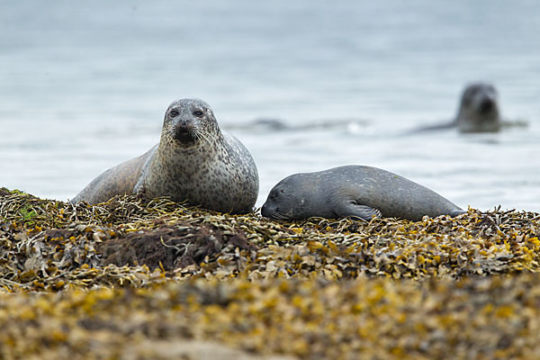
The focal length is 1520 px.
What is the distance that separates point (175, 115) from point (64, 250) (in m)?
2.30

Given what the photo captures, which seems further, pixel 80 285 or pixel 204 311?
pixel 80 285

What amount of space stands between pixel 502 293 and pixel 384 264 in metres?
3.22

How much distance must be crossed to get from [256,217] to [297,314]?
6.00 m

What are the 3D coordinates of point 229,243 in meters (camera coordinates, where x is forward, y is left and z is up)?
(9.40, 0.25, -0.39)

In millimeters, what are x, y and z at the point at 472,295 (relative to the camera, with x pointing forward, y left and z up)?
(5805, -773, -442)

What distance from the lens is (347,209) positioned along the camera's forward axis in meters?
11.4

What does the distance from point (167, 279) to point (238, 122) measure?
87.6 ft

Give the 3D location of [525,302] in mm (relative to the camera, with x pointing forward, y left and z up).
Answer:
(5652, -950, -458)

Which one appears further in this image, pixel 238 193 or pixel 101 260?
pixel 238 193

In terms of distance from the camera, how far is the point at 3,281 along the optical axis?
9062 millimetres

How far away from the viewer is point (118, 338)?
5.09m

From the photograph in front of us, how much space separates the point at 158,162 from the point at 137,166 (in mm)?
1788

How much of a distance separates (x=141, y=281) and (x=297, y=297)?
3036mm

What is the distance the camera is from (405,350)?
5164mm

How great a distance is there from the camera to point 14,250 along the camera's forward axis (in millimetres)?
9758

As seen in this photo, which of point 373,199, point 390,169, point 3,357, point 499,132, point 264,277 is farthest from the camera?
point 499,132

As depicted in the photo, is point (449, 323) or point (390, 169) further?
point (390, 169)

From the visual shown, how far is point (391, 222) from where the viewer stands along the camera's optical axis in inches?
436

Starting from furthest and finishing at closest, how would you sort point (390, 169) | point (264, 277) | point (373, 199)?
point (390, 169)
point (373, 199)
point (264, 277)

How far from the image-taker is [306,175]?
12.4 m

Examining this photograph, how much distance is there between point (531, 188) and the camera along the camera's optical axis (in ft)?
59.0

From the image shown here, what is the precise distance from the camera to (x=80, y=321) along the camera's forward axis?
5.42m
